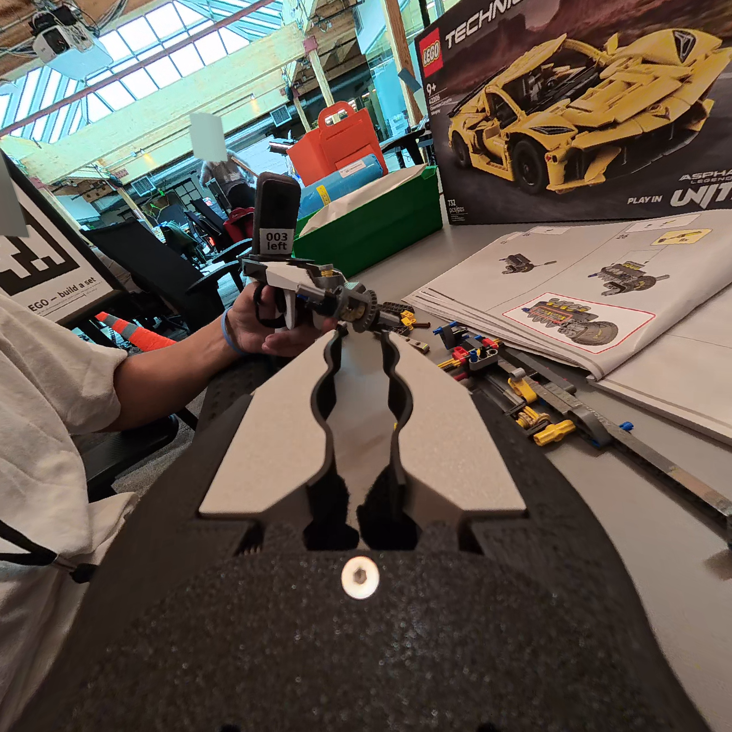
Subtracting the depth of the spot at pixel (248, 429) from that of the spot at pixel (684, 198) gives 22 centimeters.
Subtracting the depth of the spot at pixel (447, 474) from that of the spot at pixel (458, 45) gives 32 centimeters.
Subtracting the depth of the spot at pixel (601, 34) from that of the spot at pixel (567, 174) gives 9 centimeters.
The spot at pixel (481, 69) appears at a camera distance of 38 centimeters.
